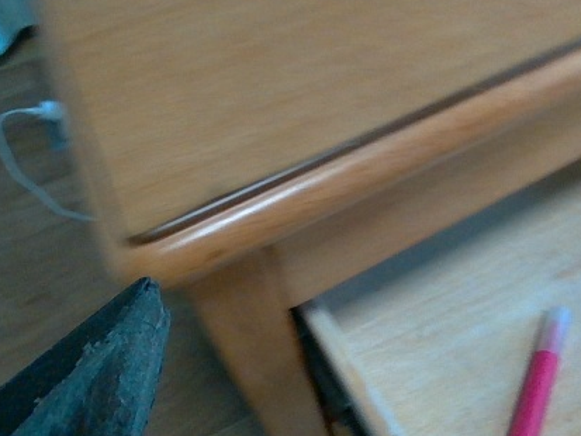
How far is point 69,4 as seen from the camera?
335 millimetres

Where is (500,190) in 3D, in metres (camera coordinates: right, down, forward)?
(0.113, -0.015, 0.294)

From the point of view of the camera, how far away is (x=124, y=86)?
26.5 centimetres

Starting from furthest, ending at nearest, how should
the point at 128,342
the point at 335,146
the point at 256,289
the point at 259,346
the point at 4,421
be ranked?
the point at 259,346
the point at 256,289
the point at 335,146
the point at 128,342
the point at 4,421

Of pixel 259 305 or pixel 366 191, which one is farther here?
pixel 259 305

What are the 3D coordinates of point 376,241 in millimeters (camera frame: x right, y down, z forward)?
(42, 11, 270)

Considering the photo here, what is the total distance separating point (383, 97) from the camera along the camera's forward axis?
22.8 cm

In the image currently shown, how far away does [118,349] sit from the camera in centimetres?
8.9

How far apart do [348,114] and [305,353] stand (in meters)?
0.154

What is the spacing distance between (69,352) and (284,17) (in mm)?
239

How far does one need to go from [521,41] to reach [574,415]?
8.68 inches

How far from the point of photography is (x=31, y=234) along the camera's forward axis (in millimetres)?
956

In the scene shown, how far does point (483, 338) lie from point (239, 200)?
0.236 metres

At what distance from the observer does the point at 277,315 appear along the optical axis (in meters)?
0.272

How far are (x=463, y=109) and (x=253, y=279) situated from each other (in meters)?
0.113

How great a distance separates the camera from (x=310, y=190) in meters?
0.208

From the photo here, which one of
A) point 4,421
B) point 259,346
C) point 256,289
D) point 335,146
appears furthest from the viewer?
point 259,346

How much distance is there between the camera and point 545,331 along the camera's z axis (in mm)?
355

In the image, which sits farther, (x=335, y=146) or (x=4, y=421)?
(x=335, y=146)

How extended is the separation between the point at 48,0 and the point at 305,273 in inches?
9.31

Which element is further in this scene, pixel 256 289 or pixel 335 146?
pixel 256 289

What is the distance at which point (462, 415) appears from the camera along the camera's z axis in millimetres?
337

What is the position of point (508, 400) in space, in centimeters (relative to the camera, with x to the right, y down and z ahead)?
(13.4, 11.1, 33.9)
